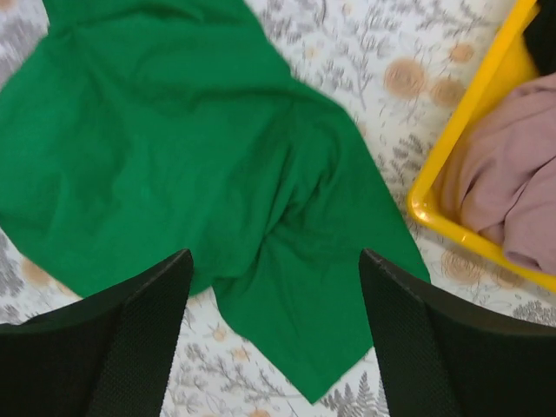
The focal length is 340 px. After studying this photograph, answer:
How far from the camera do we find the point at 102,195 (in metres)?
0.351

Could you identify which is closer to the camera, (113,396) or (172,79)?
(113,396)

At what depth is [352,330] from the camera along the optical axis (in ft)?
1.065

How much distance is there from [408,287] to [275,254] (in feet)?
0.746

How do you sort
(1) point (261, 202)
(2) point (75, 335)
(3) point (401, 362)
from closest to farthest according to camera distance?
(2) point (75, 335) → (3) point (401, 362) → (1) point (261, 202)

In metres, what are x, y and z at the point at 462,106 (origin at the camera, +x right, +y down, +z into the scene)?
(0.140, -0.081, 0.258)

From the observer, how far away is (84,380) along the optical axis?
68 millimetres

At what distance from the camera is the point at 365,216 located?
0.313m

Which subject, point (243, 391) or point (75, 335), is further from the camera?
point (243, 391)

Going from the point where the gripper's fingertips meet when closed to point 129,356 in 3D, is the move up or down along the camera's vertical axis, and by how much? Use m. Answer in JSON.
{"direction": "down", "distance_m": 0.018}

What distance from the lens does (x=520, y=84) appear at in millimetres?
279

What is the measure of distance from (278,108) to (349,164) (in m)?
0.092

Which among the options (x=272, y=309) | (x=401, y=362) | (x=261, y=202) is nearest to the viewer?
(x=401, y=362)

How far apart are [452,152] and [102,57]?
36.2 cm

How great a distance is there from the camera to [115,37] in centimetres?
35.9

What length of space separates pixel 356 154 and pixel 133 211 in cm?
22.7

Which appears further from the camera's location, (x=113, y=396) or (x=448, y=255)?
(x=448, y=255)

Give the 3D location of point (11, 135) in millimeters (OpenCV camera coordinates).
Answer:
(-291, -83, 369)

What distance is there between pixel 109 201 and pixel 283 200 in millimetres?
185

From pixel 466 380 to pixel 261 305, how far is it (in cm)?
27.8

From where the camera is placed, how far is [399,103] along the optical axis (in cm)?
32.4

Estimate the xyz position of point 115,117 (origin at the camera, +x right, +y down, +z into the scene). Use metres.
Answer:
(-0.173, -0.101, 0.360)

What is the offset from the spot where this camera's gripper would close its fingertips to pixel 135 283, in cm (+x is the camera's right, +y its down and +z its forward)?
(-4.2, 0.2, -4.7)

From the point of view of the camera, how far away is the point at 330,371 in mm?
329

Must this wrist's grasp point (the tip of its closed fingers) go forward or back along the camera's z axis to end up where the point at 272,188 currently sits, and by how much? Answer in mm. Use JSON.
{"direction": "forward", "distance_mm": 155}

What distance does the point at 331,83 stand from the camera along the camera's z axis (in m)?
0.333

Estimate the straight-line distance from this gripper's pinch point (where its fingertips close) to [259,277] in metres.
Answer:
0.184
